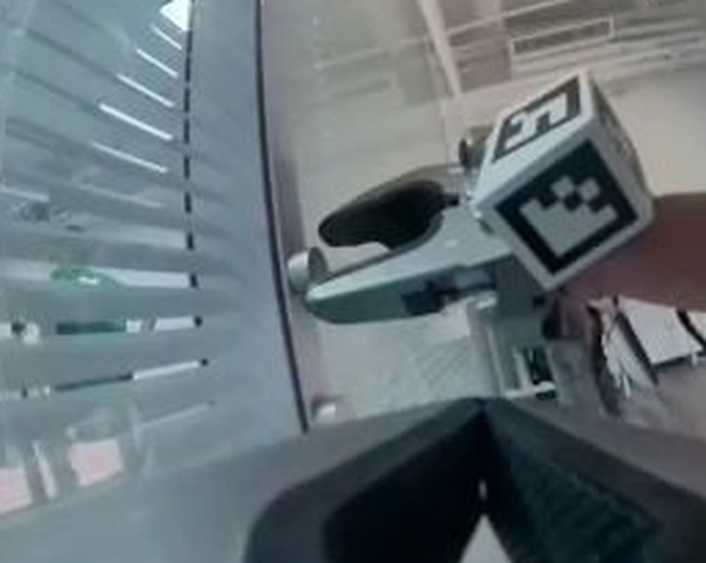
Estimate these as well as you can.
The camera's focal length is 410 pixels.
Operator: Depth to the spot at (240, 141), please. [centimetres] Digits only.
Robot: 27.6
Operator: What's the depth of the spot at (262, 174) in this frame? [centimetres] Digits only.
Robot: 27.6
Operator: In terms of distance to the camera, which is greater: the spot at (391, 451) or the spot at (276, 361)?
Robot: spot at (276, 361)
Operator: How far does the camera sit from the spot at (520, 547)? [centimetres] Digits only.
Robot: 9.3
Operator: What is the depth value of the spot at (152, 23)? [centimetres] Digits only.
Robot: 21.5
Operator: The spot at (410, 512) is how far from the camera? [centimetres] Digits only.
Robot: 8.3
